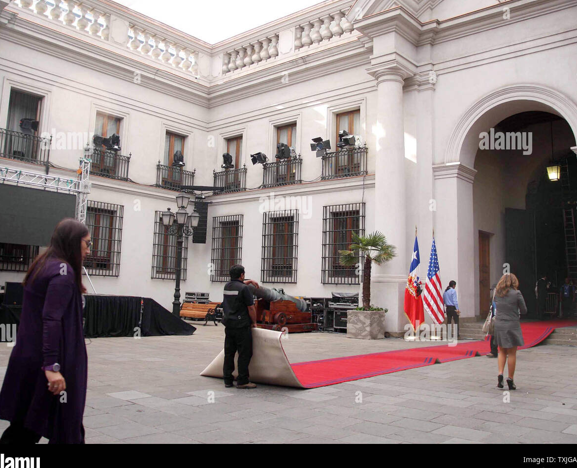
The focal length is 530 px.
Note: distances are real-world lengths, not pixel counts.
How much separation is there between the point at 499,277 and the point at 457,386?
11678mm

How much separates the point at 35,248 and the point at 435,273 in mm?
11901

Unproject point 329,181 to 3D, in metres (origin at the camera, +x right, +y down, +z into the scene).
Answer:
(1.31, -1.71, 16.99)

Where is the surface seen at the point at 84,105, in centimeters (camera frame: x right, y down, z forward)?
(-681, -429, 1753)

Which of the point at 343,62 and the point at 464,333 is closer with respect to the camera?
the point at 464,333

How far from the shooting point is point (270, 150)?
19.2m

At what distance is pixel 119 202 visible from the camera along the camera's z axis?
18254 millimetres

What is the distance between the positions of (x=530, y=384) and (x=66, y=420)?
656 cm

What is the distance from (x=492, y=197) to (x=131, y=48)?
45.0ft

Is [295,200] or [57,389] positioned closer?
[57,389]

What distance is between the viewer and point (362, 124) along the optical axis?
54.7 feet

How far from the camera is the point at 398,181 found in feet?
48.2

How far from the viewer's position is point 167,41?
19977 mm

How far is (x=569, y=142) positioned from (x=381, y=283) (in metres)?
9.05

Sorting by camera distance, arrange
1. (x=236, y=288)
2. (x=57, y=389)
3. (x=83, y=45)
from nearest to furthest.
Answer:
(x=57, y=389), (x=236, y=288), (x=83, y=45)

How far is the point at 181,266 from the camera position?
66.7 feet

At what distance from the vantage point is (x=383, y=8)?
15.3 meters

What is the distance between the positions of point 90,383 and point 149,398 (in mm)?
1156

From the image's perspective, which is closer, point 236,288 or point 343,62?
point 236,288

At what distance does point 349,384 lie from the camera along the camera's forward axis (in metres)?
7.13

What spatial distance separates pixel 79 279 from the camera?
316 cm

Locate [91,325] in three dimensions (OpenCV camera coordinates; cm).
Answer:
(-462, 214, 1233)

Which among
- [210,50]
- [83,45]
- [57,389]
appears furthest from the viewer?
[210,50]
